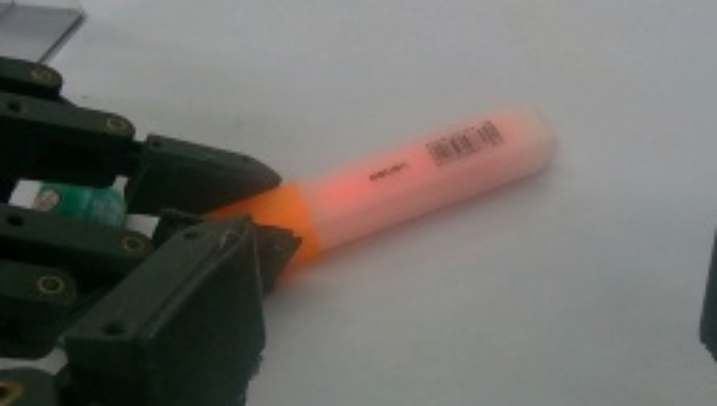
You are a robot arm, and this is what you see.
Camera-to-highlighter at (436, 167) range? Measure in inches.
7.4 inches
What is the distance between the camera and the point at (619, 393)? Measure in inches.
5.8 inches
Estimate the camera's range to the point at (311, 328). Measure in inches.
7.1 inches
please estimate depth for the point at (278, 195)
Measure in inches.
7.6 inches
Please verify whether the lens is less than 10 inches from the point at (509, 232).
yes
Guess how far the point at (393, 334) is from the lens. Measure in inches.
6.8 inches
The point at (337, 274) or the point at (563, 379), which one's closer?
the point at (563, 379)
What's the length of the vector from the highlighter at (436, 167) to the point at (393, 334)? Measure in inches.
2.1 inches
